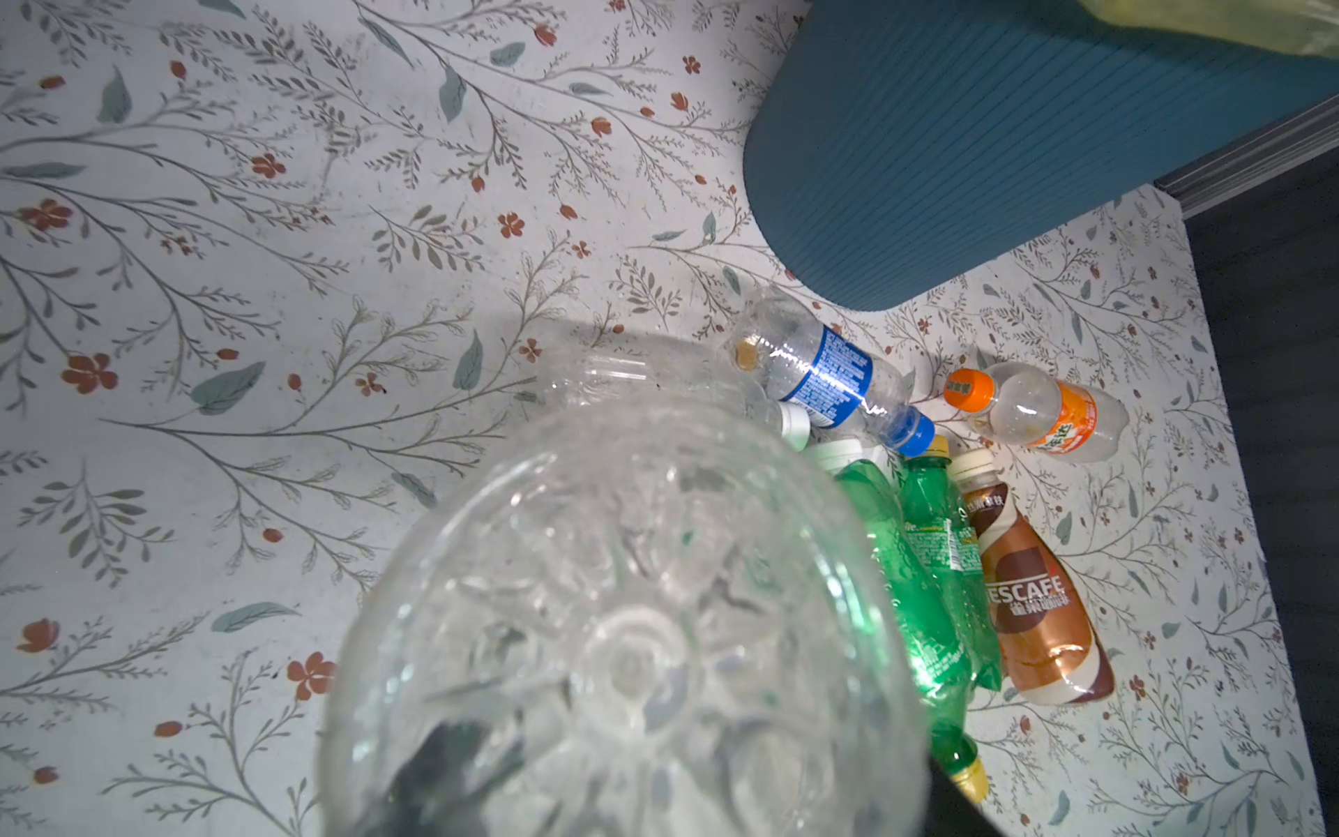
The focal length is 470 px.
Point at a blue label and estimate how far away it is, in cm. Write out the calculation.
Pixel: (834, 388)
Edge pixels: (810, 369), (862, 400)
Size in pixels = √((862 - 810)² + (400 - 369)²) = 61 px
Actual size ≈ 4.0 cm
Depth = focal length × actual size / size in pixels = 470 × 4.0 / 61 = 30.8 cm
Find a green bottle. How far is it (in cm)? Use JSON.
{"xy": [941, 533], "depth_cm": 31.1}
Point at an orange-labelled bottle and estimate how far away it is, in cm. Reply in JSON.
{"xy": [1057, 667], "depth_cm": 30.5}
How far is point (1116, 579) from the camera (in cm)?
42.6
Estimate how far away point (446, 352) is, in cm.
26.9
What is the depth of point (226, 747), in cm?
20.3
